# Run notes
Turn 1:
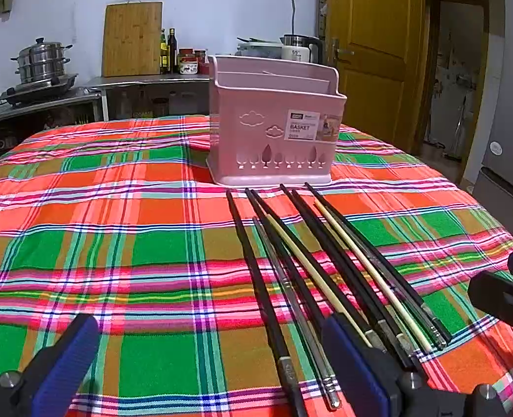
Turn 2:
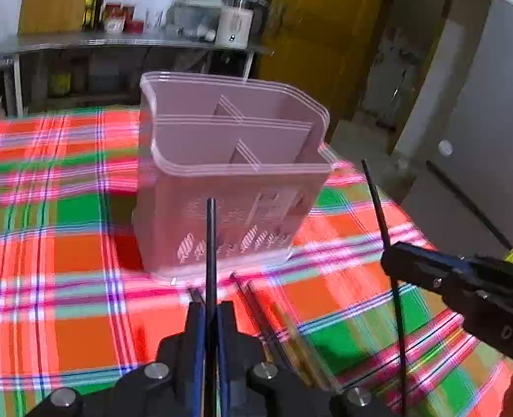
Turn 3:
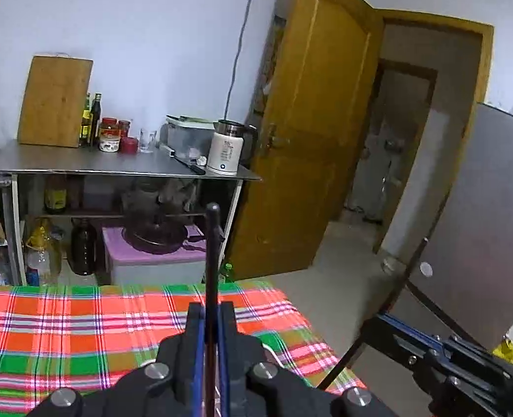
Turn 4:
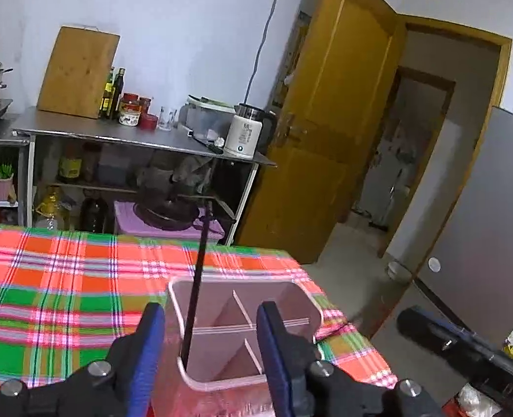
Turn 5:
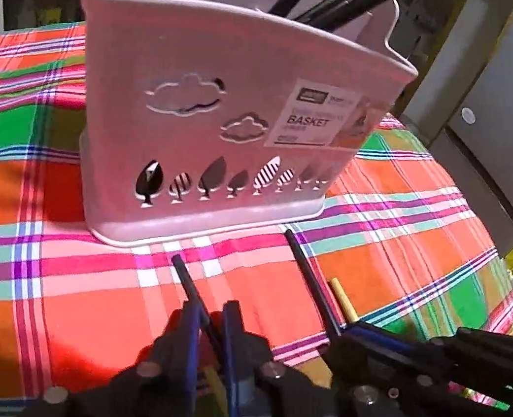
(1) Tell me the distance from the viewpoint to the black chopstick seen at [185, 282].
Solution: Roughly 12.9 cm
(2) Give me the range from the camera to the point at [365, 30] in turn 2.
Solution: Roughly 163.8 cm
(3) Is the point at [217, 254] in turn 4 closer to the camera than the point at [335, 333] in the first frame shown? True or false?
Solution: False
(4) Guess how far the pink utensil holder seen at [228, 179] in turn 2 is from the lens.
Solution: Roughly 19.3 cm
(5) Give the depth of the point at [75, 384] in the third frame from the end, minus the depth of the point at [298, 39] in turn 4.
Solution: -137.9 cm
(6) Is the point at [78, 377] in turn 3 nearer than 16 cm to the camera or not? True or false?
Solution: False
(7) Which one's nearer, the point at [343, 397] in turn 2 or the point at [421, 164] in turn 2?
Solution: The point at [343, 397] in turn 2
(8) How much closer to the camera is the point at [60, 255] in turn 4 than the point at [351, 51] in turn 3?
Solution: 121.4 cm
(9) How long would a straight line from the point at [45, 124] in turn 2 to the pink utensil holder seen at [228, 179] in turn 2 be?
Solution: Roughly 38.9 cm
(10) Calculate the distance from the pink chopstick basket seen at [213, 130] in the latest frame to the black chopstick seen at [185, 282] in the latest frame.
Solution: Roughly 6.7 cm
